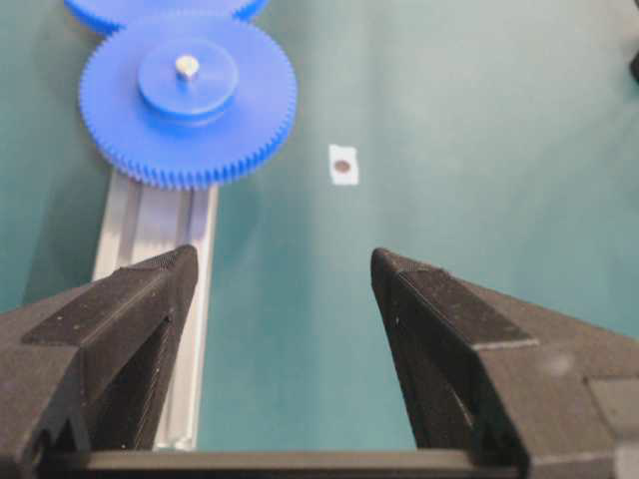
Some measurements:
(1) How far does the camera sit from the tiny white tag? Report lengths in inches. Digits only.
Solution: 17.0
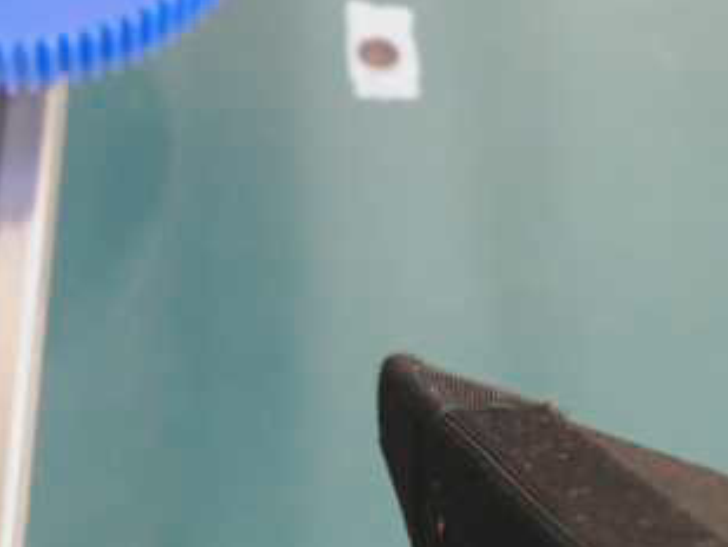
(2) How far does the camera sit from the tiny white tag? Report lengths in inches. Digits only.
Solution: 16.0
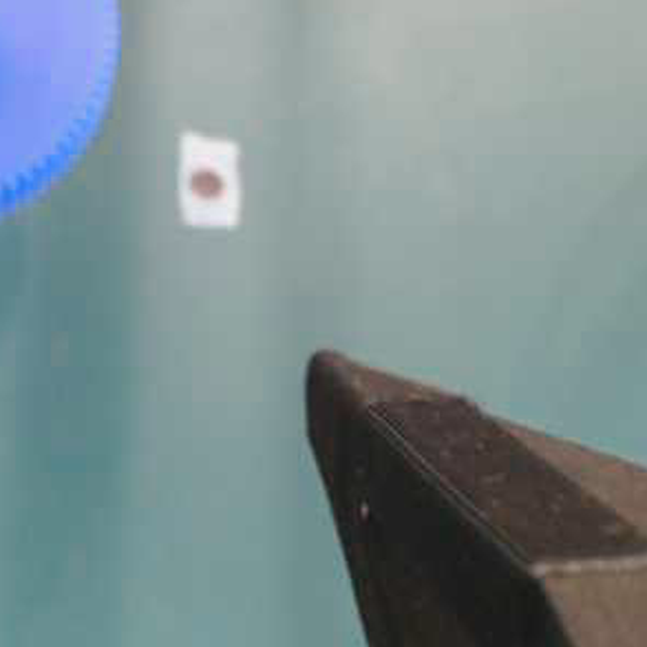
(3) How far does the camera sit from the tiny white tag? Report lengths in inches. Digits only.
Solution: 17.6
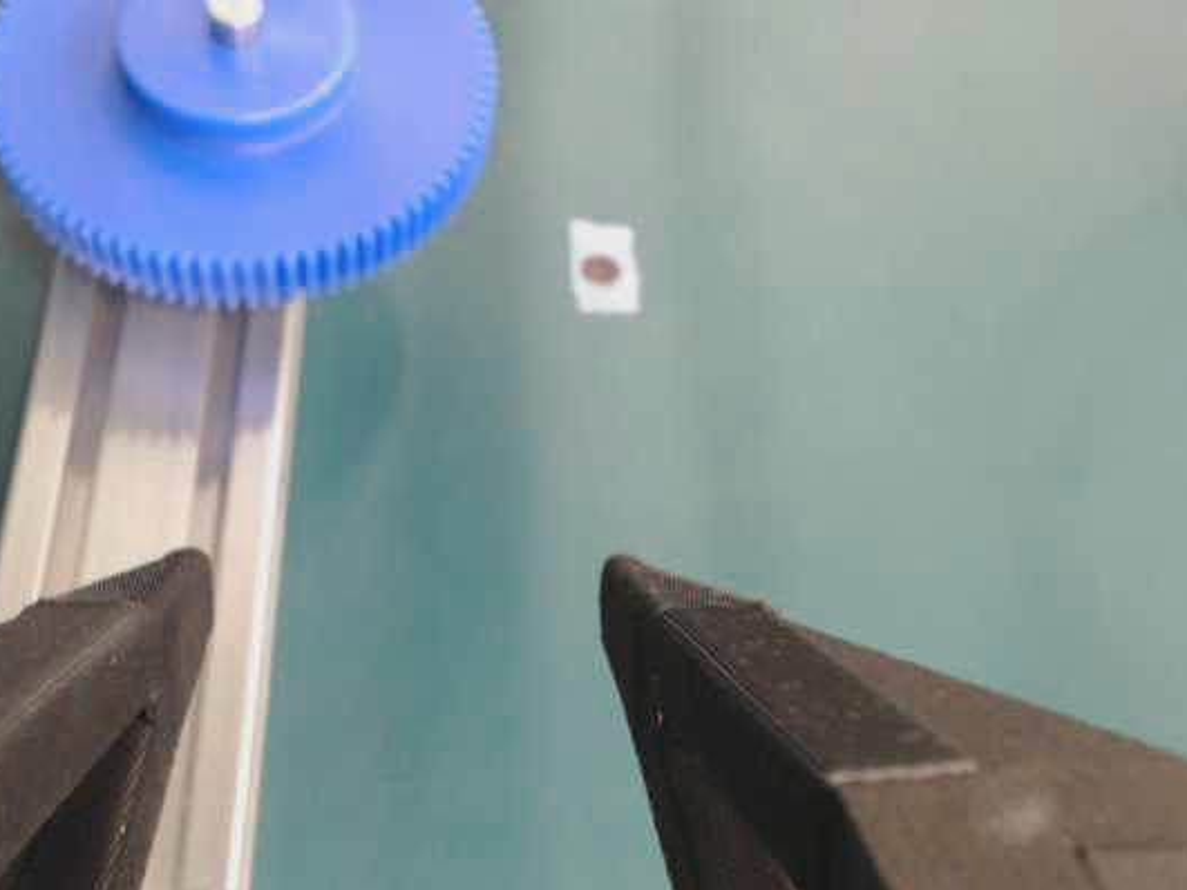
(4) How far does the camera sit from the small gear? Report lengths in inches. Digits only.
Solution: 12.9
